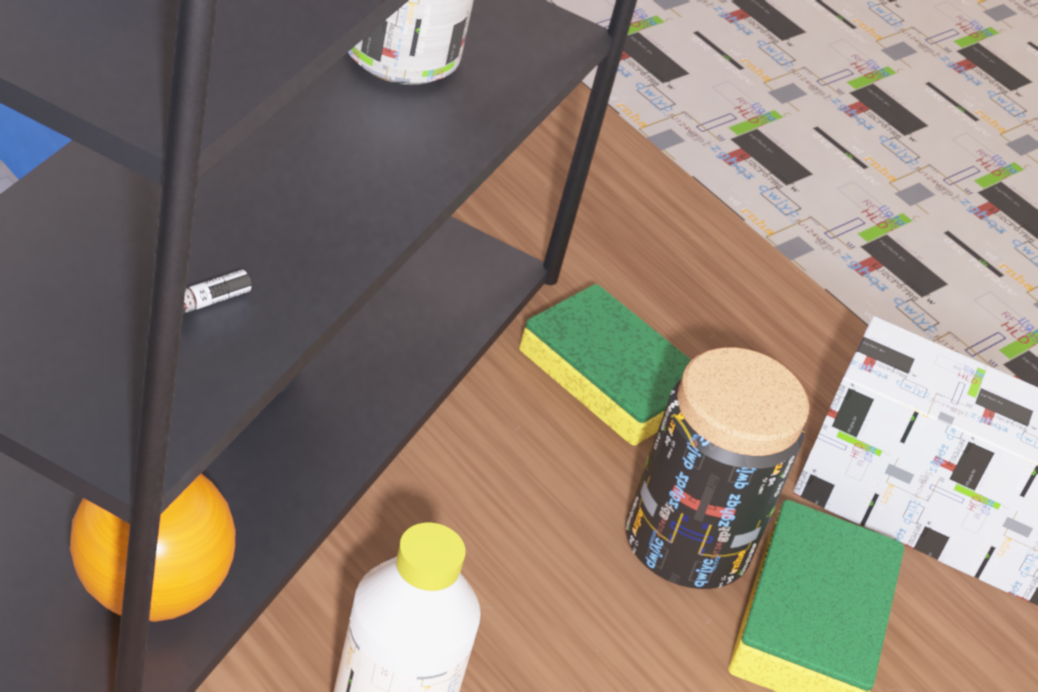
| true distance the battery at (x=216, y=290) to the spot at pixel (x=1010, y=219) | 2133 mm |
| camera proximity the battery at (x=216, y=290) vs the sponge at (x=817, y=605) | the battery |
| depth offset the spot at pixel (x=375, y=434) relative to the bottle at (x=412, y=619) | 222 mm |
| the jar at (x=717, y=467) observed depth | 1014 mm |
| the spot at pixel (x=693, y=536) distance from viewpoint | 1050 mm |
| measured distance the sponge at (x=817, y=605) to the bottle at (x=412, y=619) | 269 mm |
| depth reading for the spot at pixel (x=820, y=683) | 1027 mm |
| distance camera to the spot at pixel (x=524, y=27) | 1110 mm |
